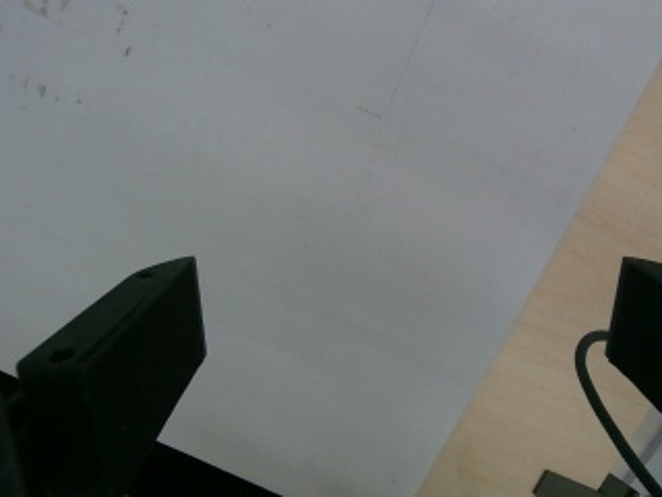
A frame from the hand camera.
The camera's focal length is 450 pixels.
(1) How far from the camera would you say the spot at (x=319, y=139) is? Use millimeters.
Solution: 294 millimetres
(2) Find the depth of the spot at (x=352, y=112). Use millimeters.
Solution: 288 millimetres
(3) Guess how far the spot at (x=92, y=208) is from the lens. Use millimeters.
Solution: 318 millimetres
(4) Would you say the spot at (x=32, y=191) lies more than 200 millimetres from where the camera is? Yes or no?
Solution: yes
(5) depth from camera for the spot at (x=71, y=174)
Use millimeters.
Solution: 316 millimetres
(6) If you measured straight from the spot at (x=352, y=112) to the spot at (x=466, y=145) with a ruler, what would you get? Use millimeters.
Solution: 76 millimetres
